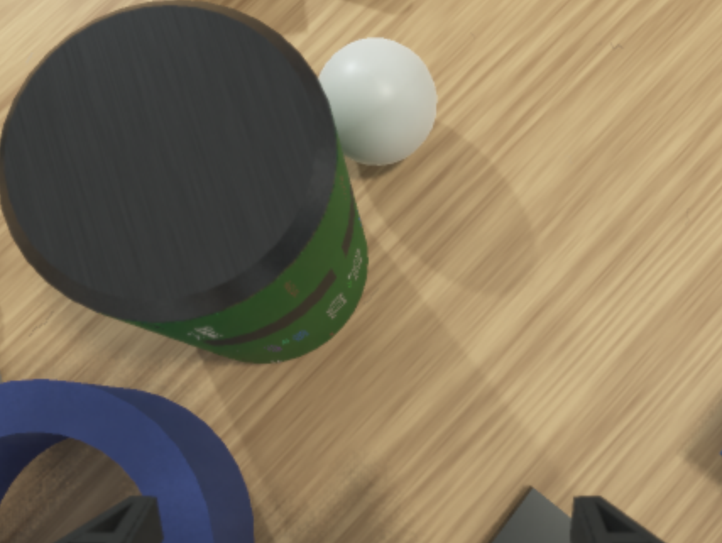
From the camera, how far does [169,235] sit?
14.7cm

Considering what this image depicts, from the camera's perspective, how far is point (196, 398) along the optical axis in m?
0.250

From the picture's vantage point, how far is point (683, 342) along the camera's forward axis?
240 mm

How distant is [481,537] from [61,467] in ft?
0.487

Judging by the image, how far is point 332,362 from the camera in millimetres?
249

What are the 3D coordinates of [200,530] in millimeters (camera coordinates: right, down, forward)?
(-45, 72, 193)

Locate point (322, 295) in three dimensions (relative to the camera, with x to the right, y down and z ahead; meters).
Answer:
(-0.010, 0.007, 0.188)

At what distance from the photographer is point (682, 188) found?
0.252 m

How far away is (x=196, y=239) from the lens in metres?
0.146

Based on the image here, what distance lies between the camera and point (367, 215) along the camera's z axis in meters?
0.259

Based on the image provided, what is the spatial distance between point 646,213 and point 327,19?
0.475ft

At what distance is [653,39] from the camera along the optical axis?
266mm
